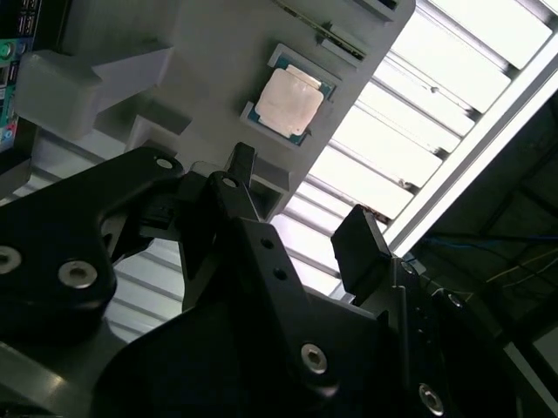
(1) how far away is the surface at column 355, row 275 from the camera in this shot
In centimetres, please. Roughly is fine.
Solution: About 13 centimetres
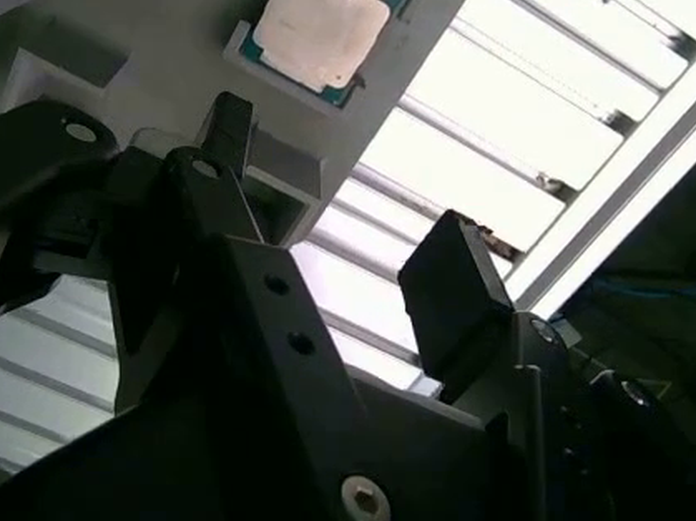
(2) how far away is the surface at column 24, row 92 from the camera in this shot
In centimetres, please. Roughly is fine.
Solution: About 24 centimetres
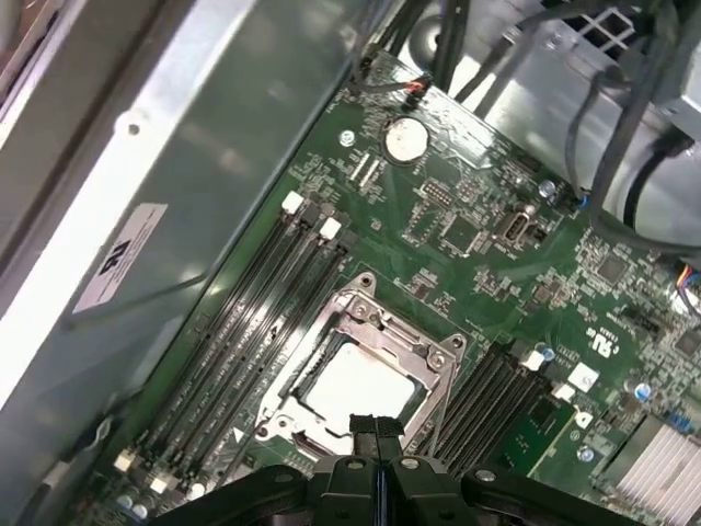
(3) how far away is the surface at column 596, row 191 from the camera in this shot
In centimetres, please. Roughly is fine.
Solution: About 18 centimetres
